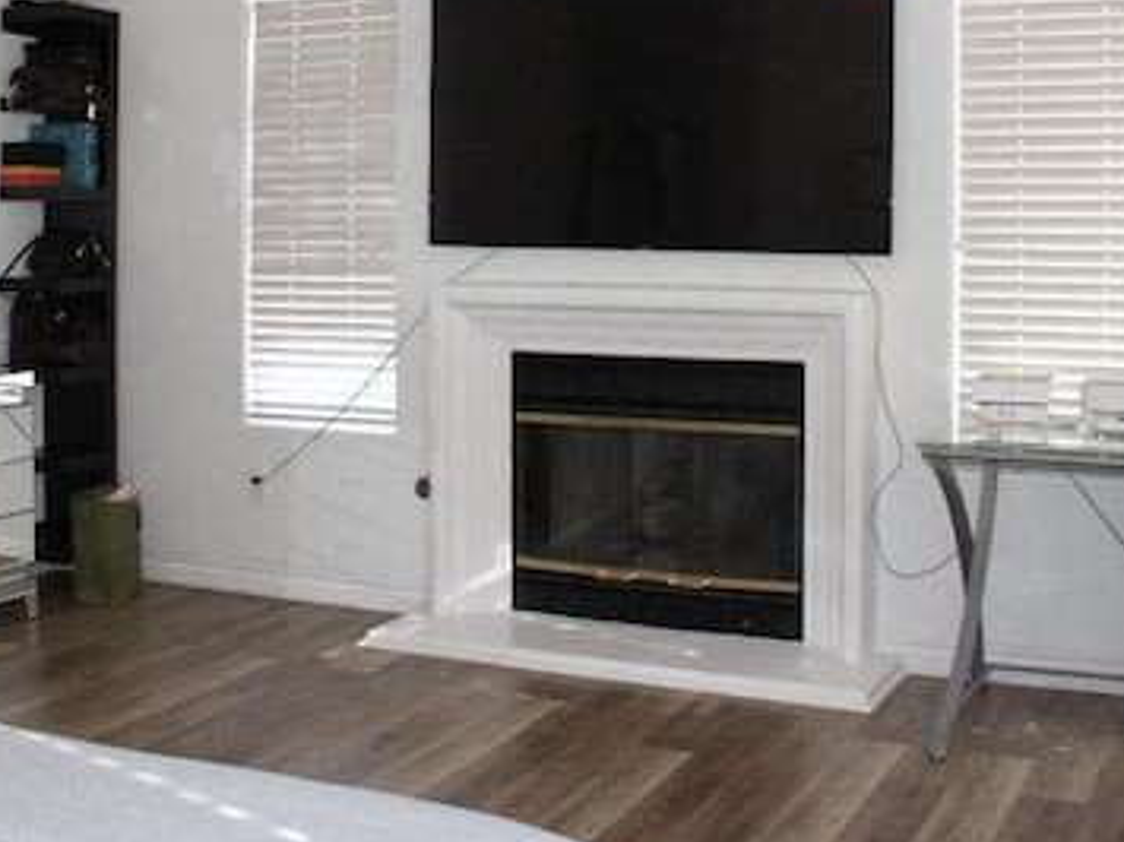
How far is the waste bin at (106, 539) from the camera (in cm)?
552.3
